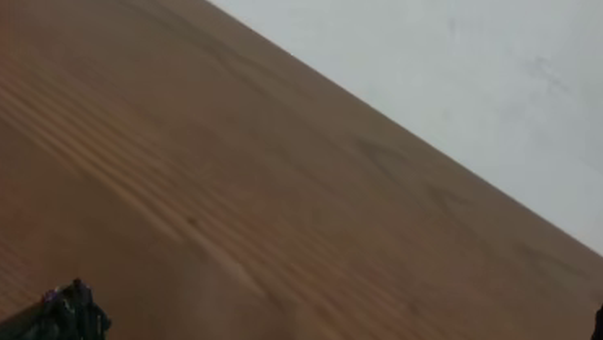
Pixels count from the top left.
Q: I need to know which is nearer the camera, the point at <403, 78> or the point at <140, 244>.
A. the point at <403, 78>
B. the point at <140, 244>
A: B.
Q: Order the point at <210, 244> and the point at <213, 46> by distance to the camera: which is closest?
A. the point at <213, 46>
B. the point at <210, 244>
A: B.
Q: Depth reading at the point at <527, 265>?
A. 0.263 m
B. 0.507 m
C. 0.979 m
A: B.
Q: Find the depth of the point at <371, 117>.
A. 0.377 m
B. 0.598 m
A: B.
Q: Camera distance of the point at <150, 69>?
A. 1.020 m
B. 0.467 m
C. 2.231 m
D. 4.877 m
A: B.
